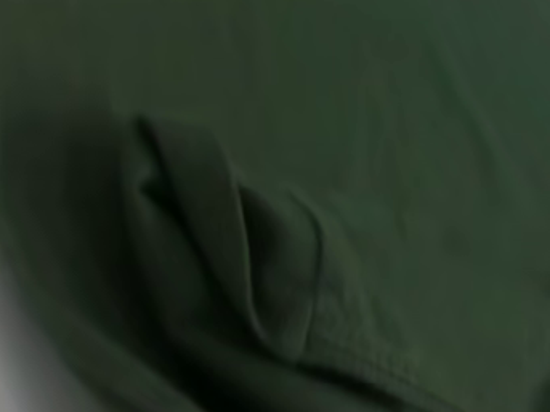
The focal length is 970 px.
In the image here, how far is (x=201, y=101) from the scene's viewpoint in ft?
1.008

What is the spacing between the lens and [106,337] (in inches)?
9.60

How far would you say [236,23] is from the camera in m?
0.338

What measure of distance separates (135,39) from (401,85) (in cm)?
13.3

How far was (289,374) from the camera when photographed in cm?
26.3

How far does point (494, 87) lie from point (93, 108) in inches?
9.11

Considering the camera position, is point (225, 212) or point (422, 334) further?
point (422, 334)

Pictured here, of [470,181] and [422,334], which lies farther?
[470,181]

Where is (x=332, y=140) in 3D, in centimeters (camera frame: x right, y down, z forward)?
(2.0, -2.3, 34.5)

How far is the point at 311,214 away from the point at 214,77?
57 mm

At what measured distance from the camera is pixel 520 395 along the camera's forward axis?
1.125 feet

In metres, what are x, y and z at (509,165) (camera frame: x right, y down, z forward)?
(0.102, -0.017, 0.421)

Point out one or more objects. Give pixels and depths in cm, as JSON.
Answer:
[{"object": "shirt", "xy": [366, 87], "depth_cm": 37.5}]

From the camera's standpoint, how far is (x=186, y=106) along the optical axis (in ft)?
0.988

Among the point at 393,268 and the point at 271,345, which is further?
the point at 393,268

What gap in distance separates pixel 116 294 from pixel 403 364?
10.0 centimetres

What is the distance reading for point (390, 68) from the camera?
15.49 inches

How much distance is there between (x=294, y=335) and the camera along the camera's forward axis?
0.880 feet
